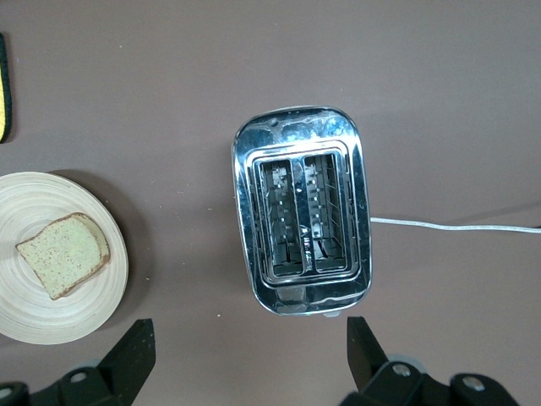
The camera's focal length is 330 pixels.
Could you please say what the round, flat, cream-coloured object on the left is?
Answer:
A plate
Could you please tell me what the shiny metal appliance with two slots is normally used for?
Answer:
It is normally used for browning slices of bread.
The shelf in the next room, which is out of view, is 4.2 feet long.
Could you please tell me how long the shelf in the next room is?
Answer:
The shelf in the next room is 4.2 feet long.
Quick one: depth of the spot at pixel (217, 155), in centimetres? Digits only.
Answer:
55.6
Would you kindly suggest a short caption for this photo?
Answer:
Toaster beside a plate of bread
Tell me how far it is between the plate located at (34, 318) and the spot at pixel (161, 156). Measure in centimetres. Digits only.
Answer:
37.5
